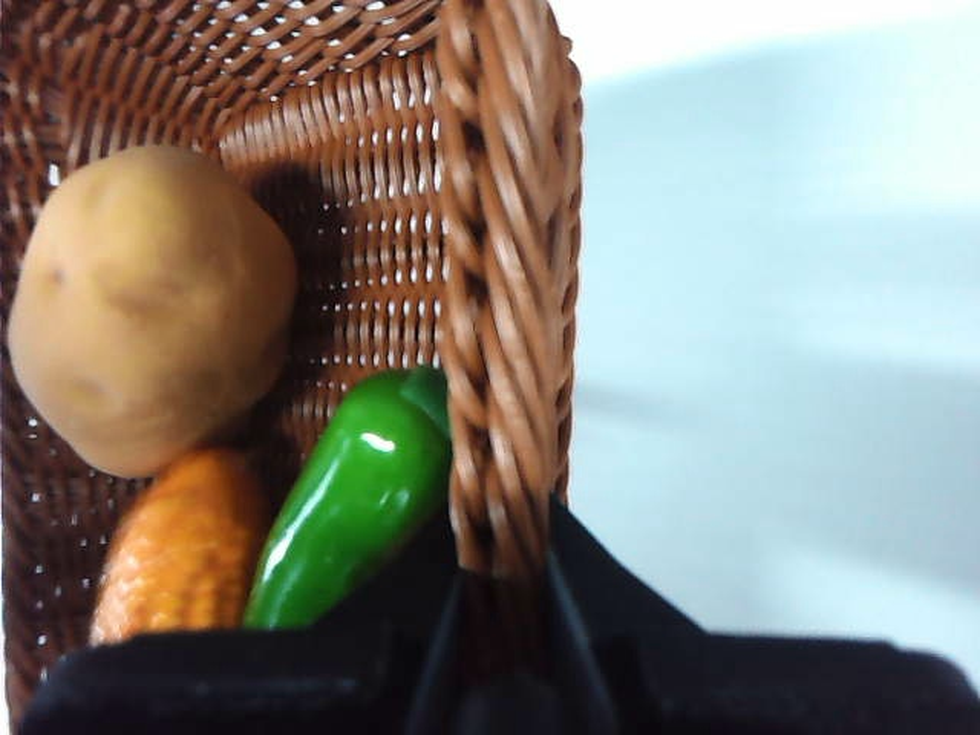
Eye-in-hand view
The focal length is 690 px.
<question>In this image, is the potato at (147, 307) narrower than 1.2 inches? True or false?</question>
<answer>False</answer>
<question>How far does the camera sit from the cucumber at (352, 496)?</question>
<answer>The depth is 5.2 inches.</answer>
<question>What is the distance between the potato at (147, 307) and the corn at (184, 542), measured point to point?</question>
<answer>approx 2.3 inches</answer>
